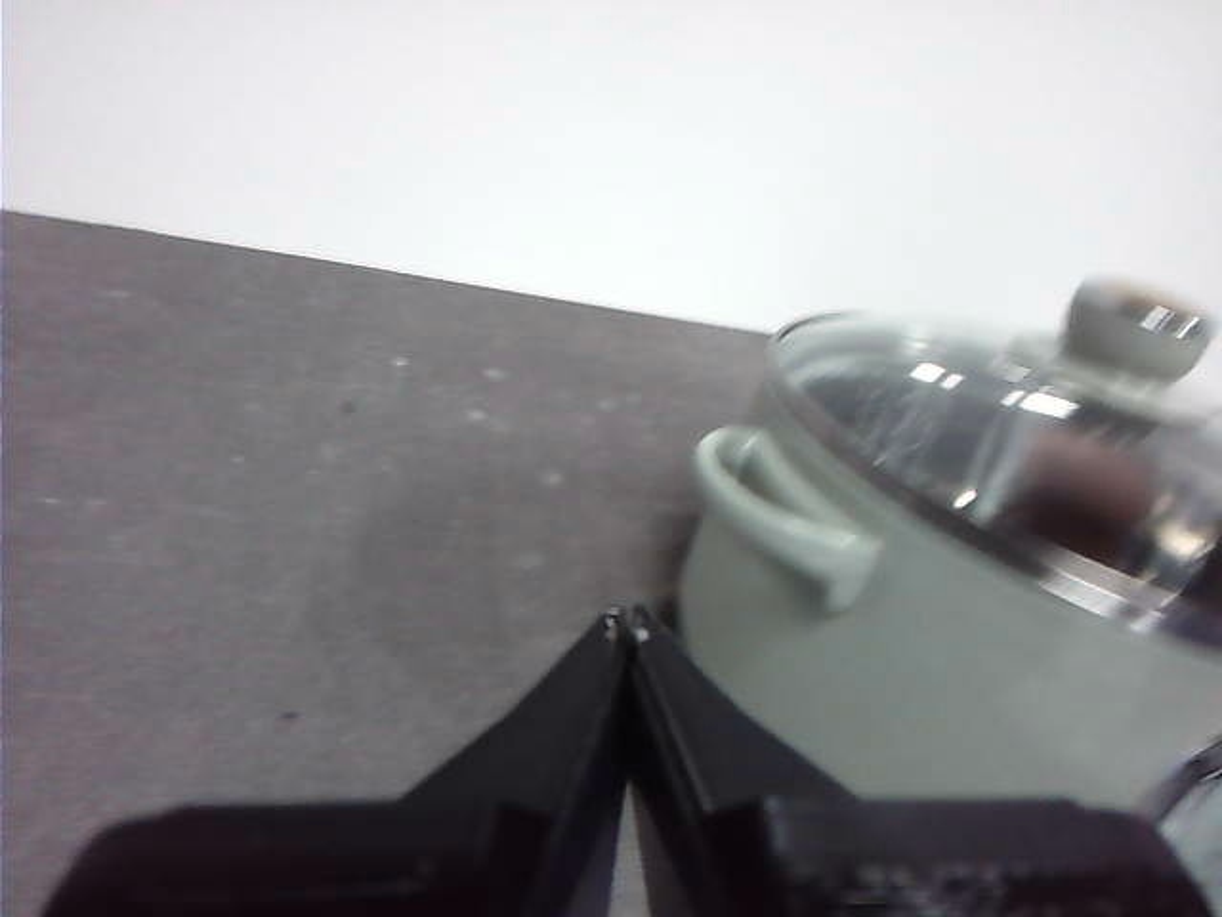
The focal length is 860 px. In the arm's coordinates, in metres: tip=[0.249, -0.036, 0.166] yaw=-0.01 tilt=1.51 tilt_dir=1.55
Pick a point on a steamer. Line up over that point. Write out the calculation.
Steamer: pixel (898, 612)
Where the gripper would land: below the picture
Gap right in the picture: about 0.092 m
Gap up in the picture: about 0.102 m
Picture right, in the arm's axes = (cos(yaw), sin(yaw)) = (cos(-0.01), sin(-0.01)) = (1.000, -0.010)
Picture up, in the arm's axes = (-sin(yaw), cos(yaw)) = (0.010, 1.000)
Move = gap right * picture right + gap up * picture up = 0.092 * (1.000, -0.010) + 0.102 * (0.010, 1.000) = (0.093, 0.101) m
New position = tip + move = (0.249, -0.036) + (0.093, 0.101) = (0.342, 0.065) m
Distance to move = sqrt(0.093^2 + 0.101^2) = 0.137 m
Lined up before the move (within 0.02 m)? 0.137 >= 0.02, so no
